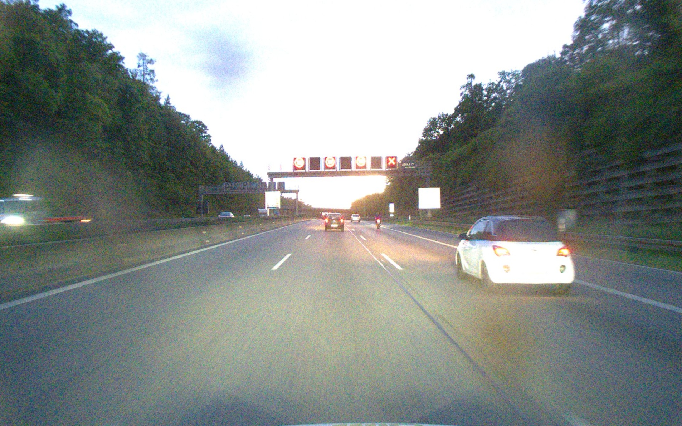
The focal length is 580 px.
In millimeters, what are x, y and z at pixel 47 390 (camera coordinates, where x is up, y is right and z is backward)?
(-1468, -2539, -5040)

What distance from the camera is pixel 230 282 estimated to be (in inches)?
503

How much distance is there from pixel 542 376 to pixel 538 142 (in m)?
39.4

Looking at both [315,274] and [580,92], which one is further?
[580,92]

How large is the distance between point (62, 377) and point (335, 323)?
3.69m

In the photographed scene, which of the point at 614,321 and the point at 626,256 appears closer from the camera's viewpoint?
the point at 614,321

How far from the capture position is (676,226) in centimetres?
2182

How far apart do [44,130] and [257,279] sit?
242 ft

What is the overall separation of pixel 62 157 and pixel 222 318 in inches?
3043

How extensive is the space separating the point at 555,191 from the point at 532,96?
8.55m

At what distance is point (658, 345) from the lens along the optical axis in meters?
7.03

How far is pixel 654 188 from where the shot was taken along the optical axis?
1022 inches

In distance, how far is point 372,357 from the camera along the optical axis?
625cm

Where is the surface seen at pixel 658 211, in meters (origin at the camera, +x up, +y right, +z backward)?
(0.08, 14.41, -26.05)

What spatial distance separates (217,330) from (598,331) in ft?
16.5

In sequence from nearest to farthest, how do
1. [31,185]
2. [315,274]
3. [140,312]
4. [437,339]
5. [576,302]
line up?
[437,339]
[140,312]
[576,302]
[315,274]
[31,185]

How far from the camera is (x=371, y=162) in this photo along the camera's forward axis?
7124cm

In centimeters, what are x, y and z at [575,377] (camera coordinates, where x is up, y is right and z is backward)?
(-150, 224, -550)

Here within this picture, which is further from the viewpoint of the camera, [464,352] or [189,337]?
[189,337]

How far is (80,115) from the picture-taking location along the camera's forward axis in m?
77.3

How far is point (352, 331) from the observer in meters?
7.57

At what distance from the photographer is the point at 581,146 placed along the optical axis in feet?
116

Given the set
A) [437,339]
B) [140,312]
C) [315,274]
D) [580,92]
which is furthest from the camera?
[580,92]
